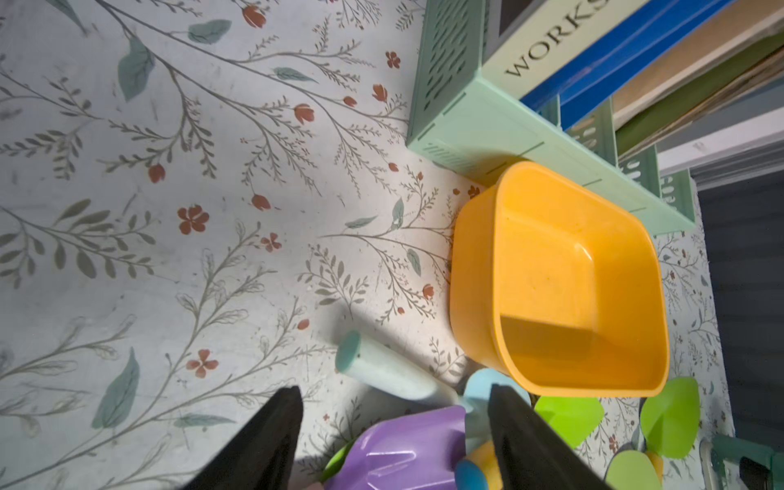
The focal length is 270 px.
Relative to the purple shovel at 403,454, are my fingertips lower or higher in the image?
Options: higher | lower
higher

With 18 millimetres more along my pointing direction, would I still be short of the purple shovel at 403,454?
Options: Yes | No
Yes

